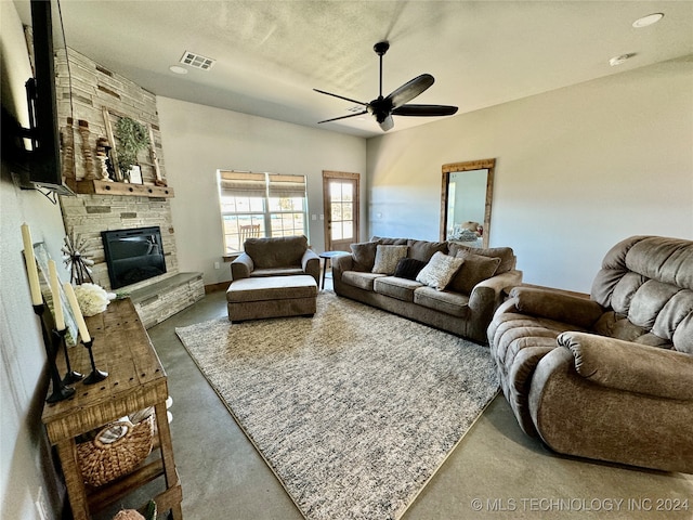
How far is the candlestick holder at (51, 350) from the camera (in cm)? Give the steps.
Edge pixels: (42, 303), (56, 403)
True size ≈ 33.8 cm
Apparent size = √((56 - 42)² + (403 - 303)²) = 101 px
Focal length ≈ 280 px
Distance = focal length × true size / apparent size = 280 × 33.8 / 101 = 93.7 cm
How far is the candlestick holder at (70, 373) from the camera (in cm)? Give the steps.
Edge pixels: (55, 329), (75, 383)
True size ≈ 21.8 cm
Apparent size = √((75 - 55)² + (383 - 329)²) = 58 px
Distance = focal length × true size / apparent size = 280 × 21.8 / 58 = 105.2 cm
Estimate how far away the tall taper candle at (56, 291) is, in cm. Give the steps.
Edge pixels: (51, 259), (61, 331)
True size ≈ 24.5 cm
Apparent size = √((61 - 51)² + (331 - 259)²) = 73 px
Distance = focal length × true size / apparent size = 280 × 24.5 / 73 = 94.0 cm
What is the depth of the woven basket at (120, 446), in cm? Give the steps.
Edge pixels: (79, 469), (156, 431)
True size ≈ 35.3 cm
Apparent size = √((156 - 79)² + (469 - 431)²) = 86 px
Distance = focal length × true size / apparent size = 280 × 35.3 / 86 = 114.9 cm
